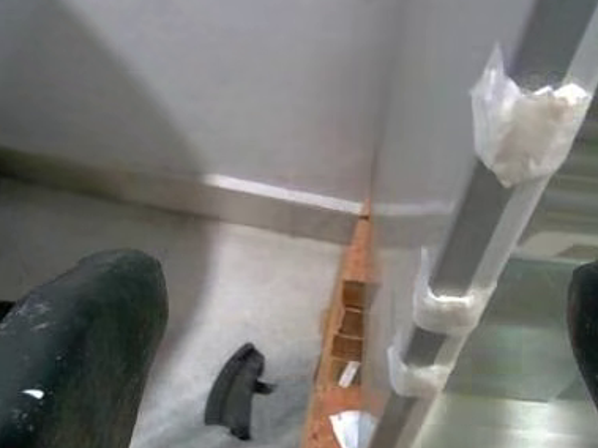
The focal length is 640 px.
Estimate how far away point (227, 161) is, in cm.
90.0
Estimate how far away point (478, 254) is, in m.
0.29
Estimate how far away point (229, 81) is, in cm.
79.8
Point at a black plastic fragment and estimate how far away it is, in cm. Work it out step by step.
Pixel: (234, 393)
Endpoints: (225, 426), (258, 351)
Size in the image = √((258 − 225)² + (426 − 351)²) = 82 px
True size ≈ 10.8 cm
Depth = focal length × true size / size in the image = 640 × 10.8 / 82 = 84.3 cm
